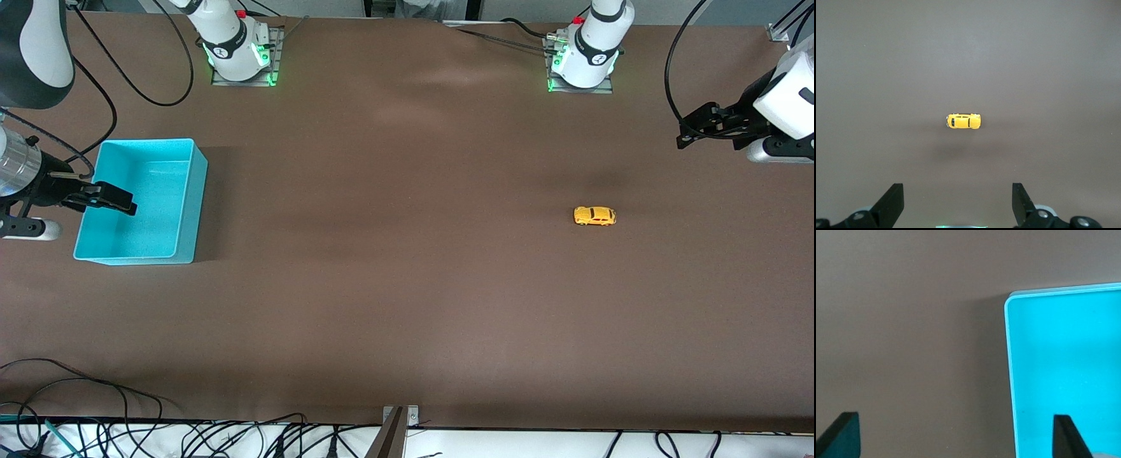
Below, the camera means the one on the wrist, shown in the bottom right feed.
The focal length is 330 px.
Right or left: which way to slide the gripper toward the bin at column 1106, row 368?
right

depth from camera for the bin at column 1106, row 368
20.2 inches

